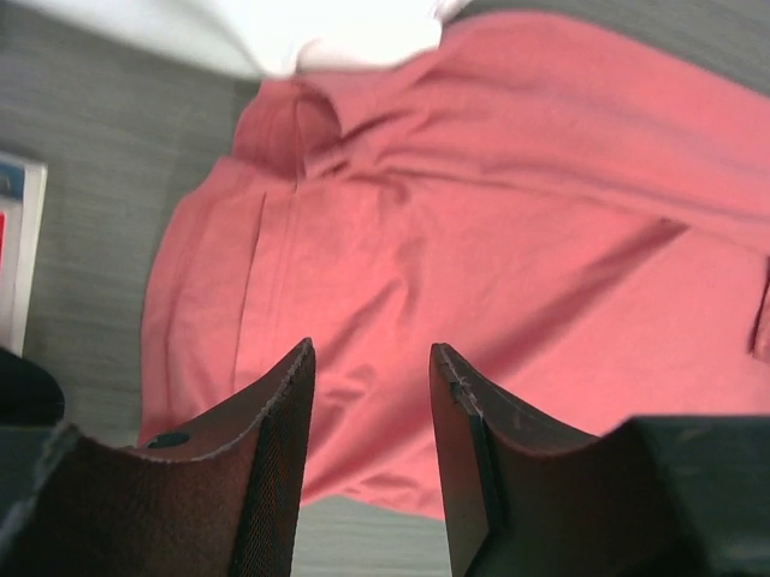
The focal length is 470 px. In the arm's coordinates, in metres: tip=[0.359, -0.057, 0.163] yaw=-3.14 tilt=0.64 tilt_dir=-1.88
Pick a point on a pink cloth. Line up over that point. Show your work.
Pink cloth: pixel (538, 197)
Going straight down, the gripper lands at: (322, 257)
Offset right in the picture ~ 0.141 m
Offset up in the picture ~ 0.035 m
Picture right, in the arm's axes = (cos(yaw), sin(yaw)) = (cos(-3.14), sin(-3.14)) = (-1.000, -0.002)
Picture up, in the arm's axes = (-sin(yaw), cos(yaw)) = (0.002, -1.000)
Move = offset right * picture right + offset up * picture up = 0.141 * (-1.000, -0.002) + 0.035 * (0.002, -1.000) = (-0.141, -0.035) m
Target = tip + move = (0.359, -0.057) + (-0.141, -0.035) = (0.218, -0.092) m
Distance to move = sqrt((-0.141)**2 + (-0.035)**2) = 0.145 m
Lined up before the move (within 0.02 m)? 0.145 >= 0.02, so no
